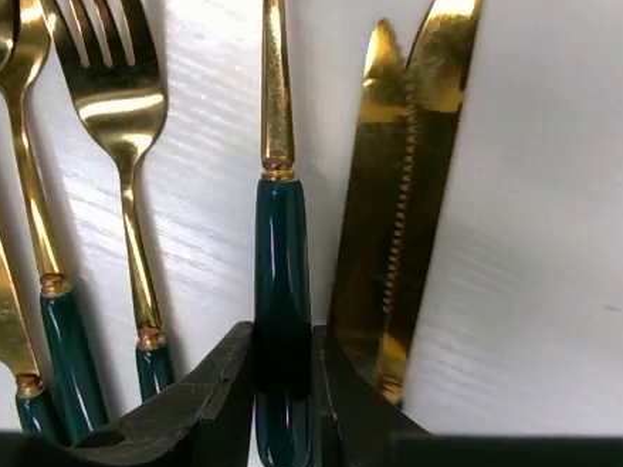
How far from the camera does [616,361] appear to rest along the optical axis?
0.157m

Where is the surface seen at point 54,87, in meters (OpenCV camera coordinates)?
(-0.063, -0.036, 0.137)

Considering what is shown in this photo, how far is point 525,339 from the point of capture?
0.156 metres

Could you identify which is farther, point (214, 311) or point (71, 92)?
point (214, 311)

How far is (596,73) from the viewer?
5.15 inches

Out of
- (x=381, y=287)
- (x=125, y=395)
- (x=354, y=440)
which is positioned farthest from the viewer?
(x=125, y=395)

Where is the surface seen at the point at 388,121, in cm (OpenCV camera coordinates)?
(1.8, -2.7, 13.5)

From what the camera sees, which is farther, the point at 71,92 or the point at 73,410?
the point at 73,410

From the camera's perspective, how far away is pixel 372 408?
88 millimetres

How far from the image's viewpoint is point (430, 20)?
0.419ft

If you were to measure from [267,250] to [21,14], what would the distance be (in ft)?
0.258

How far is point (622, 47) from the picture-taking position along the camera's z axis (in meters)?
0.129

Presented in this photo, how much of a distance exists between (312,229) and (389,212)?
2.0 centimetres

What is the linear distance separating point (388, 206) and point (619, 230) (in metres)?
0.060

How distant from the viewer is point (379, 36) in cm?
13.0

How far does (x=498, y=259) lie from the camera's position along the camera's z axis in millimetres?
148

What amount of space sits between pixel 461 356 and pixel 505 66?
7.9 centimetres

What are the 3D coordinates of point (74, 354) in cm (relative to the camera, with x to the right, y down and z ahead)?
(-6.7, 3.4, 15.5)

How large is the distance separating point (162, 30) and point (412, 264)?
0.276 feet

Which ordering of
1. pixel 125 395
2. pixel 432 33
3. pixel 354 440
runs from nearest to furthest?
pixel 354 440, pixel 432 33, pixel 125 395

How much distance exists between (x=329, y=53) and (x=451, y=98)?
0.031m

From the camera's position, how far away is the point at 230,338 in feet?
0.423
